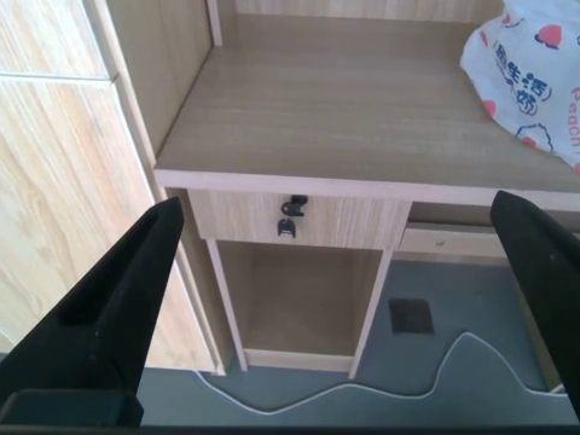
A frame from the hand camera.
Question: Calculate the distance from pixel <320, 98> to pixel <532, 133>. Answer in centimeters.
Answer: Somewhere around 27 cm.

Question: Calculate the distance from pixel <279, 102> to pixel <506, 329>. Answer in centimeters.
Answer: Somewhere around 91 cm.

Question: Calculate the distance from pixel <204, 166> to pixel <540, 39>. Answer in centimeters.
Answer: Somewhere around 40 cm.

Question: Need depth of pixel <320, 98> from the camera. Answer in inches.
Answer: It's about 22 in away.

